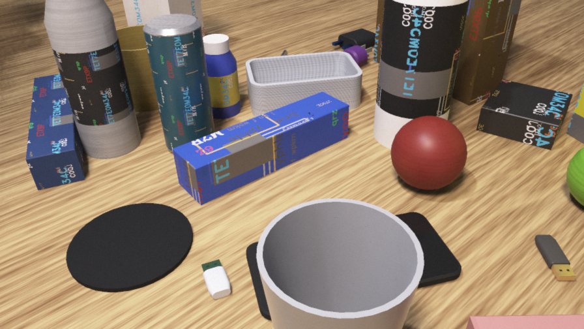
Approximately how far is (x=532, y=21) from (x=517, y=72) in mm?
237

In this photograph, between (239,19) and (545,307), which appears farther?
(239,19)

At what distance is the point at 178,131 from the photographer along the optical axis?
1.587 ft

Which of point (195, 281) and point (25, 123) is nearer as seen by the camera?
point (195, 281)

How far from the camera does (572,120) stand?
51.4 cm

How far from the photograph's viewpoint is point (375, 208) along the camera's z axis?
264mm

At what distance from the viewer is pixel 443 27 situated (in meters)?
0.426

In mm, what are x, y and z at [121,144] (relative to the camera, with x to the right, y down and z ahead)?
(-176, -21, 500)

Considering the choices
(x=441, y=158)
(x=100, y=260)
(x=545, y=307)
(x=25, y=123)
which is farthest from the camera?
(x=25, y=123)

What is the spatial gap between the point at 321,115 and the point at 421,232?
0.527 ft

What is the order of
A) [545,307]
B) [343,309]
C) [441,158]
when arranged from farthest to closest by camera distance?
[441,158], [545,307], [343,309]

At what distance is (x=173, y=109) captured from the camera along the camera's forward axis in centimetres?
47.0

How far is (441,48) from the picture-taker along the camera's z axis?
0.438 meters

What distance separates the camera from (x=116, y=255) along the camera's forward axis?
0.381 metres

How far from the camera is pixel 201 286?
14.10 inches

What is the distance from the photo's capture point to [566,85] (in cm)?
62.2

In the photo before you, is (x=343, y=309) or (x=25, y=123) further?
(x=25, y=123)

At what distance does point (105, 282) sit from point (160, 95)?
18.9 centimetres

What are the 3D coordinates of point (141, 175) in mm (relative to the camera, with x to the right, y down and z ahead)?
(-148, 11, 477)

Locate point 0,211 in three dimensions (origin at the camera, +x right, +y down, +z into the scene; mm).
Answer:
(-262, 43, 435)

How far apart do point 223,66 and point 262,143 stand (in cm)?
13.1

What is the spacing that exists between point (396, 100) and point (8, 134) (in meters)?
0.432

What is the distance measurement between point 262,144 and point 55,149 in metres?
0.194
